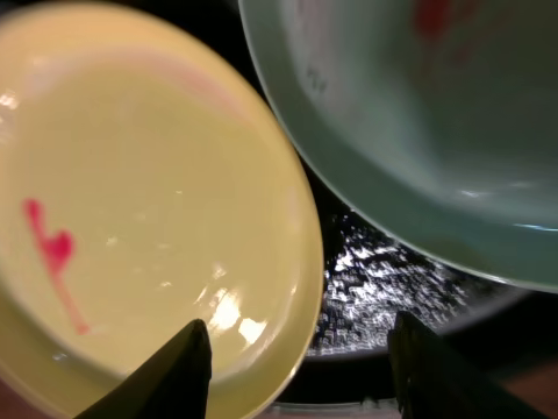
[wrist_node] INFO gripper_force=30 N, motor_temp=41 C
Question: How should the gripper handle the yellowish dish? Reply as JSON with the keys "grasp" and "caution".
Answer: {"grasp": "pinch the rim gently", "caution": "it looks wet and may slip"}

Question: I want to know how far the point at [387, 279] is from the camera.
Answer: Roughly 6.1 inches

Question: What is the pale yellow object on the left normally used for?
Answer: It is normally used for serving or holding food.

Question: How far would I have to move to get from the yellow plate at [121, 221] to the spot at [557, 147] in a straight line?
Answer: Roughly 7.0 inches

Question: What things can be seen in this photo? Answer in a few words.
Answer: Two stained dishes, a dark shiny surface, gripper fingers

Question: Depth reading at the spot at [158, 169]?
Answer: Roughly 6.5 inches

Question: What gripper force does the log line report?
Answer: The log line reports a gripper force of 30 N.

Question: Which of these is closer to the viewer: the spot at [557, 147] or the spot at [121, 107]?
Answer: The spot at [557, 147]

